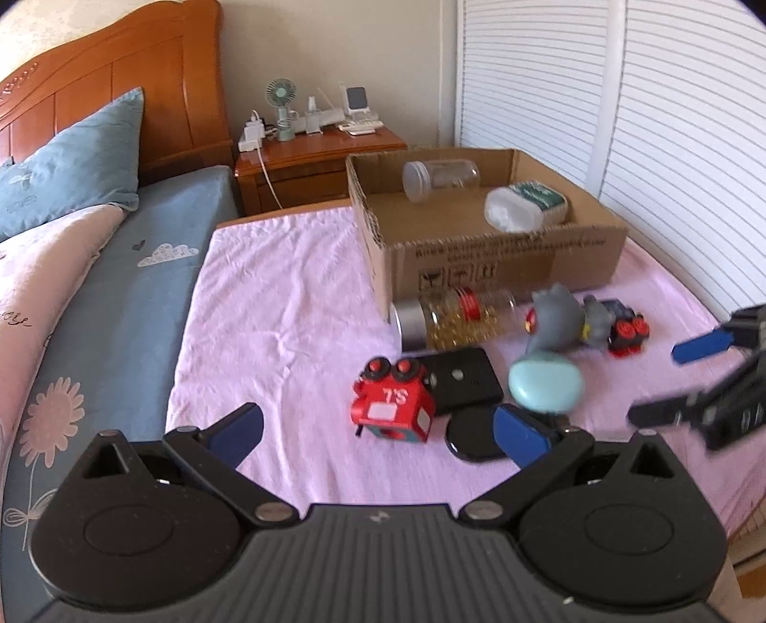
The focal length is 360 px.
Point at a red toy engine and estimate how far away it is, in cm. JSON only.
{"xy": [395, 405], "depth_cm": 20.6}
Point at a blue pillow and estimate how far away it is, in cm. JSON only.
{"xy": [102, 161], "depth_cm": 65.0}
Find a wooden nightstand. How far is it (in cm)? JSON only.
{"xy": [307, 167], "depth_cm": 86.8}
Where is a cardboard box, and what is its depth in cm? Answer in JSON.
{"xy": [434, 245], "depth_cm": 24.9}
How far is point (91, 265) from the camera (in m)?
0.568
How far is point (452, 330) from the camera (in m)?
0.258
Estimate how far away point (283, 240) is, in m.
0.411
